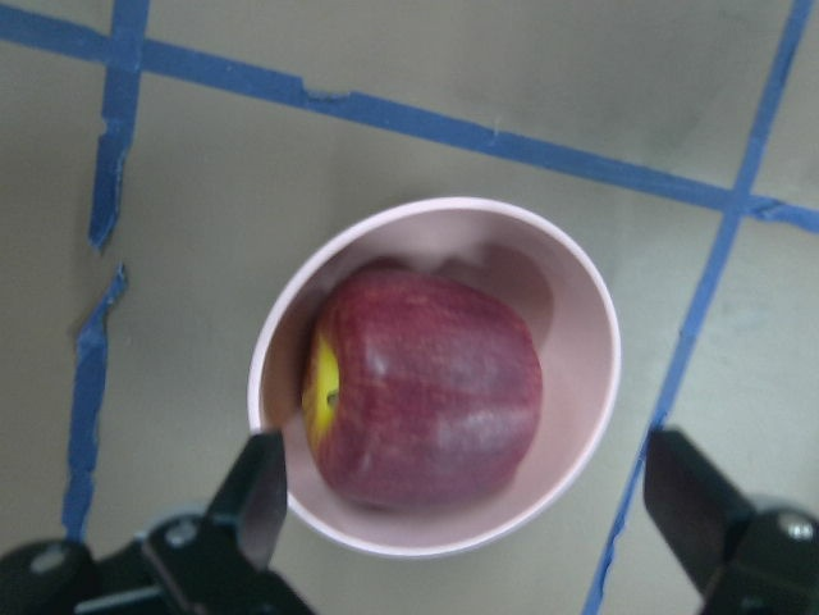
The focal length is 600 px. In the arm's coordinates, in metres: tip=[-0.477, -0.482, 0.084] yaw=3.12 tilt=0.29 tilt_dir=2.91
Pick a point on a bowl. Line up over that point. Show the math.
Bowl: pixel (575, 346)
Going straight down, the gripper lands at: (438, 415)
Error right in the picture: about 0.061 m
Error up in the picture: about 0.006 m
Picture right, in the arm's axes = (cos(yaw), sin(yaw)) = (cos(3.12), sin(3.12)) = (-1.000, 0.022)
Picture up, in the arm's axes = (-sin(yaw), cos(yaw)) = (-0.022, -1.000)
Move = error right * picture right + error up * picture up = 0.061 * (-1.000, 0.022) + 0.006 * (-0.022, -1.000) = (-0.061, -0.005) m
Goal = tip + move = (-0.477, -0.482) + (-0.061, -0.005) = (-0.538, -0.487) m
Length of the move = sqrt((-0.061)^2 + (-0.005)^2) = 0.061 m
Lined up before moving (within 0.02 m)? 0.061 >= 0.02, so no
